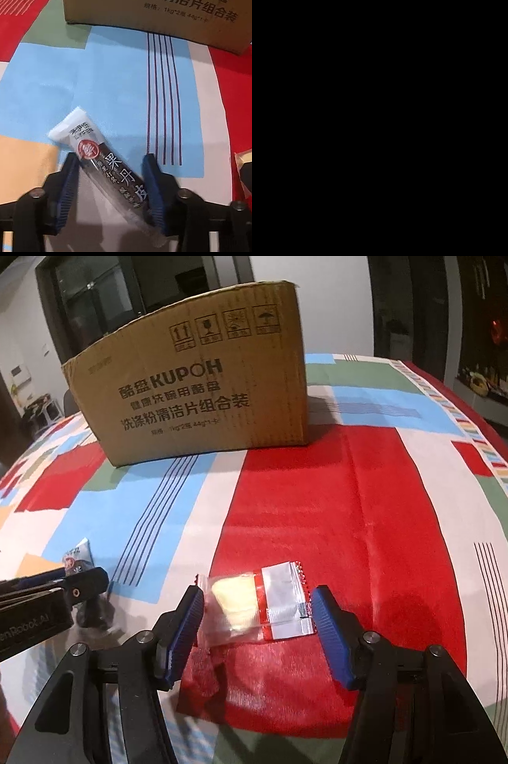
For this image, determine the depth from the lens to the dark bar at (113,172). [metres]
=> About 0.112m.
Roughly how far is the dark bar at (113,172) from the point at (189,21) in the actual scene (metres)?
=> Around 0.168m, point to point.
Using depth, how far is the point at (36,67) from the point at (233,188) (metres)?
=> Somewhere around 0.204m.
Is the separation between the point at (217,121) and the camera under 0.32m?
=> Yes
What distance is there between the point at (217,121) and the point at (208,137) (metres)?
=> About 0.021m apart.
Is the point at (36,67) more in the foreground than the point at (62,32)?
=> Yes
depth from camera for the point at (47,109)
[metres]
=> Roughly 0.136m.
